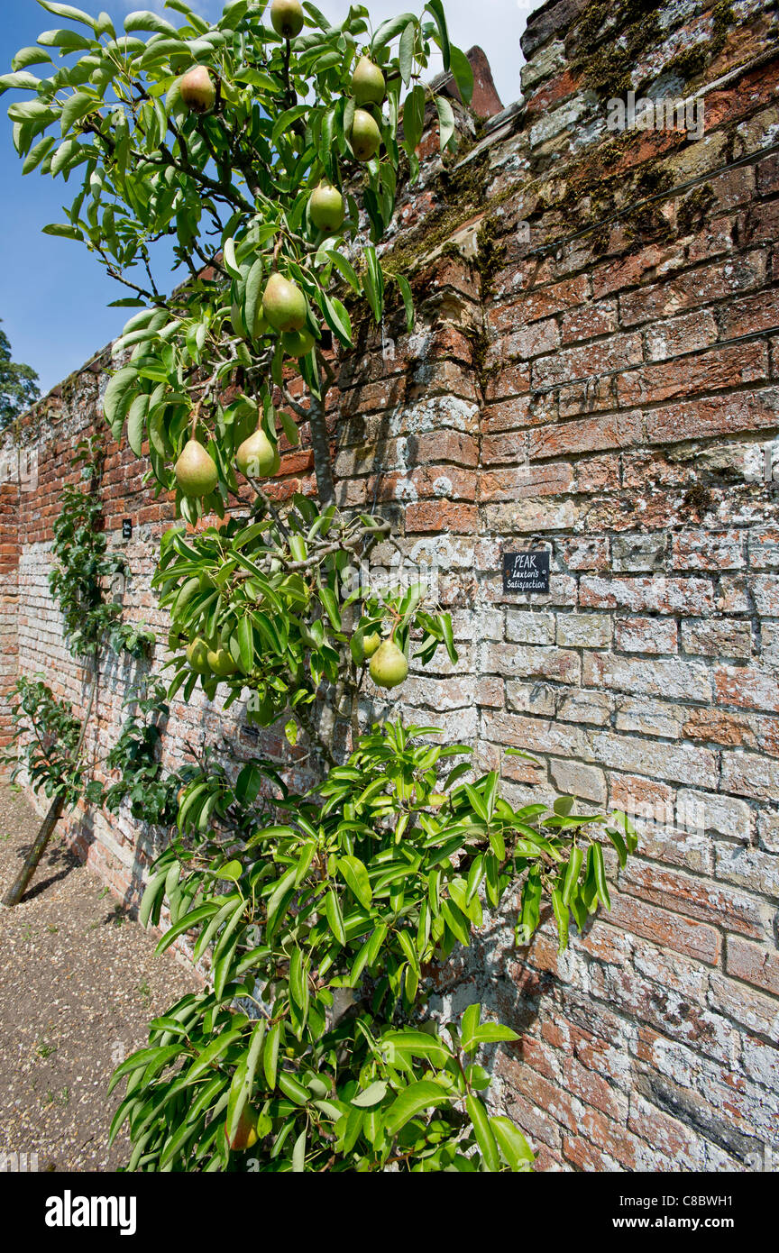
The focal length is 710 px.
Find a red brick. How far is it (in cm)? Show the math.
Pixel: (695, 373)
Edges: (618, 391), (766, 357)
Size in the image = √((766 − 618)² + (391 − 357)²) = 152 px
Real size ≈ 18.8 cm
Depth = focal length × real size / size in the image = 710 × 18.8 / 152 = 87.8 cm
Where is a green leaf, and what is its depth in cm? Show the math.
Pixel: (244, 1079)
Edges: (228, 1137), (263, 1019)
Size in the image = √((263 − 228)² + (1137 − 1019)²) = 123 px
Real size ≈ 13.6 cm
Depth = focal length × real size / size in the image = 710 × 13.6 / 123 = 78.5 cm
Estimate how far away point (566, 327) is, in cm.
101.1
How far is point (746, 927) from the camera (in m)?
0.831
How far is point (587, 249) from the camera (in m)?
0.983
